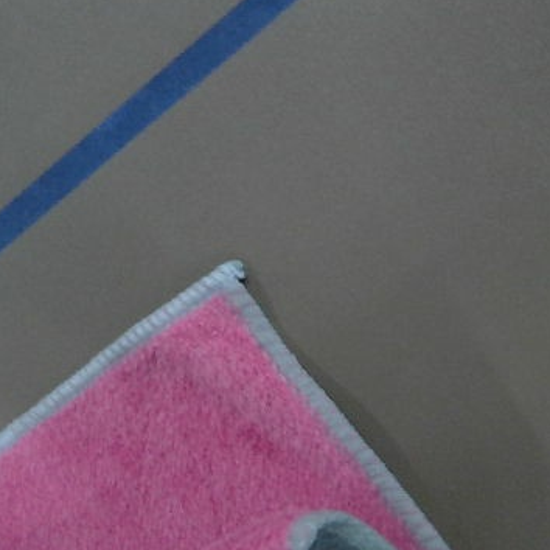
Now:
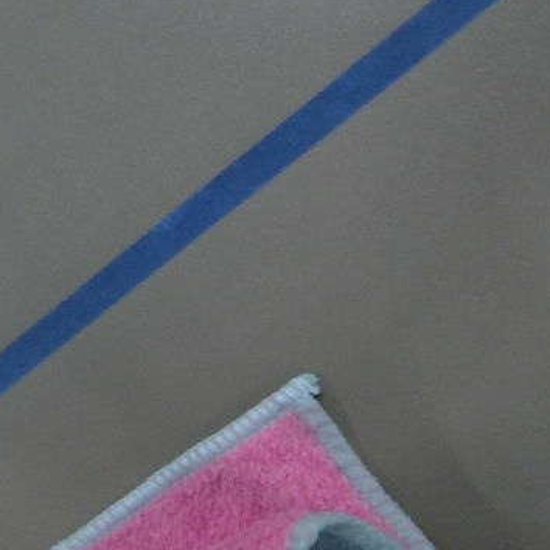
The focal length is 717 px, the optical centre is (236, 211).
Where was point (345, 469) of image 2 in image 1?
[266, 347]
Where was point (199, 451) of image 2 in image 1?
[137, 331]
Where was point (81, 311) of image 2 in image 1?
[32, 206]
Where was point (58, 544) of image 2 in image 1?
[12, 421]
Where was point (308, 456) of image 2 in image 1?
[232, 333]
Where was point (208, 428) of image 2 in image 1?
[146, 311]
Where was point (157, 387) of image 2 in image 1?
[100, 275]
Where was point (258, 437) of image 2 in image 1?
[188, 316]
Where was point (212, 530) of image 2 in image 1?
[148, 405]
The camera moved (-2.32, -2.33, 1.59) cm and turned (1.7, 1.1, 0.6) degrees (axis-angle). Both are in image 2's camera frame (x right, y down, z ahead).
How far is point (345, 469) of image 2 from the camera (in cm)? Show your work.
In image 1: (266, 347)
Lens distortion: small
With the camera's turn undone = (266, 347) rotated by (-1.7, -1.1, -0.6) degrees = (254, 369)
Parallax in y = 369 - 469 = -100 px
Pixels from centre = 369 - 211 = 158 px
Depth = (focal length * move down - pixels from centre * move ahead) / parallax = (717 * (-2.33) - 158 * 1.59) / (-100) = (-1670.61 - 251.22) / (-100) = -1921.83 / (-100) = 19.2 cm
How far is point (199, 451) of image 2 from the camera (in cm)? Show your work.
In image 1: (137, 331)
Lens distortion: small
With the camera's turn undone = (137, 331) rotated by (-1.7, -1.1, -0.6) degrees = (124, 354)
Parallax in y = 354 - 451 = -97 px
Pixels from centre = 354 - 211 = 143 px
Depth = (focal length * move down - pixels from centre * move ahead) / parallax = (717 * (-2.33) - 143 * 1.59) / (-97) = (-1670.61 - 227.37) / (-97) = -1897.98 / (-97) = 19.6 cm
